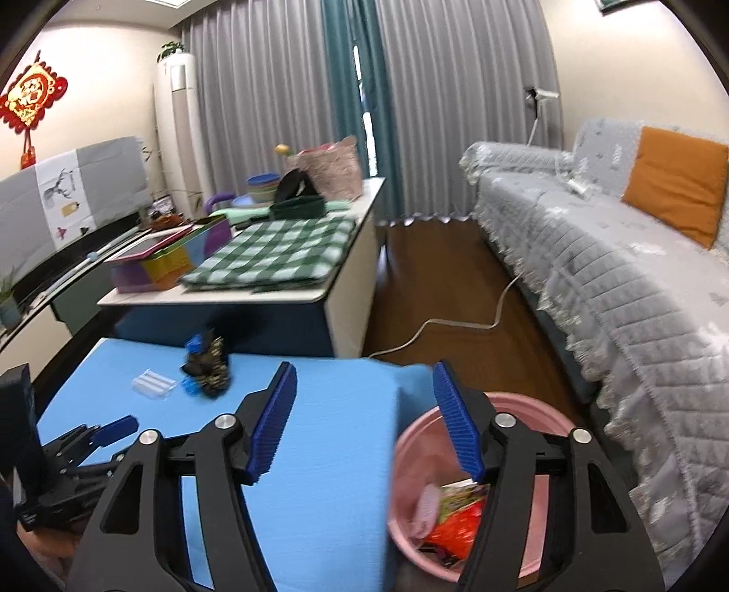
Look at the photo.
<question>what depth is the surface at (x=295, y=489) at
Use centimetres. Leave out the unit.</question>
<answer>22.0</answer>
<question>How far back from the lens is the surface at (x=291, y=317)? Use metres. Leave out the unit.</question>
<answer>0.354</answer>
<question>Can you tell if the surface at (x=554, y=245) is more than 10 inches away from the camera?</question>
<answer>yes</answer>
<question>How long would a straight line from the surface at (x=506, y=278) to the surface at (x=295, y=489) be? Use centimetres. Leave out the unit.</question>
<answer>116.3</answer>
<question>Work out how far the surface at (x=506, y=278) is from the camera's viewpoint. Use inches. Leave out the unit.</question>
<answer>43.9</answer>
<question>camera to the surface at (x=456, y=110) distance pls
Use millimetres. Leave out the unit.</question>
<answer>1598</answer>
